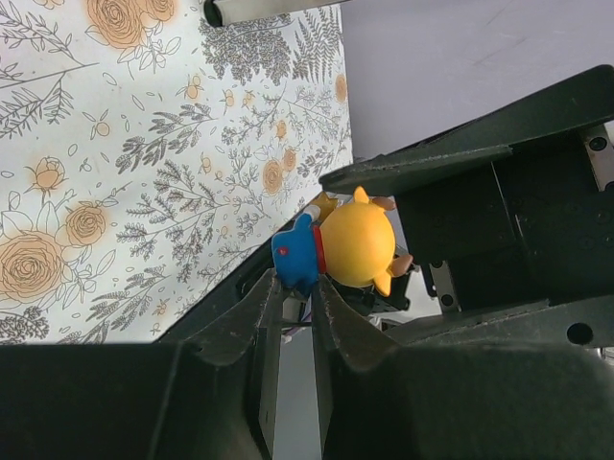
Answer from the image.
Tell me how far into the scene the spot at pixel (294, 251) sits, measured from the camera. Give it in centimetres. Estimated at 12.7 cm.
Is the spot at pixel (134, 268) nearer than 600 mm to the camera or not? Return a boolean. true
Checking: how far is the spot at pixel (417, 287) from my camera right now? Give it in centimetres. Around 40.9 cm.
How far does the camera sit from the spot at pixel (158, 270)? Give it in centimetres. Its depth is about 30.3 cm.
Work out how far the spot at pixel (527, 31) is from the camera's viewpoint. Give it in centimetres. Close to 47.7 cm.
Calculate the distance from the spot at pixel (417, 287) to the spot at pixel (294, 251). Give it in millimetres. 315 mm or so.
